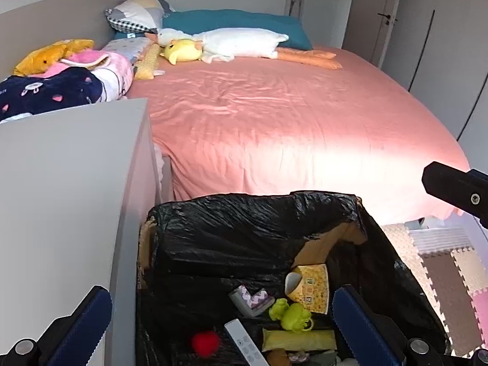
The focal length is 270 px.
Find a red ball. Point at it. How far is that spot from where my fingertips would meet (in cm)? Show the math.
Where the fingertips would meet: at (223, 291), depth ≈ 13.1 cm
Red ball: at (206, 342), depth ≈ 41.3 cm
Forward = object depth - fingertip depth = 41.3 - 13.1 = 28.2 cm
Right of the fingertips ≈ -2.9 cm
Down from the fingertips ≈ 16.5 cm
Distance = √(forward² + right² + down²) = √(28.2² + (-2.9)² + 16.5²) = 32.8 cm
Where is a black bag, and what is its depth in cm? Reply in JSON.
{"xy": [204, 247], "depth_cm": 39.6}
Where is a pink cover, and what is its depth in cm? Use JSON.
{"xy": [255, 126], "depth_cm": 86.7}
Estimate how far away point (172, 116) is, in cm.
86.6
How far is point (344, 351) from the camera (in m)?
0.402
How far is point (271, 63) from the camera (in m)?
1.310
